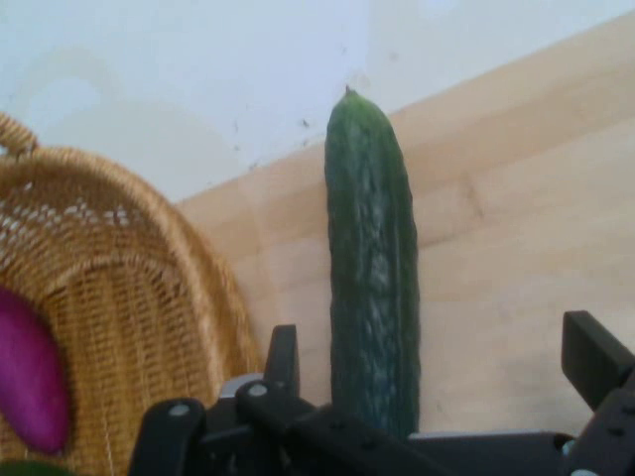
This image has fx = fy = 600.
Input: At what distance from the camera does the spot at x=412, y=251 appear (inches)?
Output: 11 inches
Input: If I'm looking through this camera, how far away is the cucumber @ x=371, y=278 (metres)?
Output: 0.25 metres
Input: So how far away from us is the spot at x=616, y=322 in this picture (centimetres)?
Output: 25 centimetres
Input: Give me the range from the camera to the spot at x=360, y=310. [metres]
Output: 0.25 metres
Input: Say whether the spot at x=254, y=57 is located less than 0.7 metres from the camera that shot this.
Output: yes
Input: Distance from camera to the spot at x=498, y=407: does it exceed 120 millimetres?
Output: yes
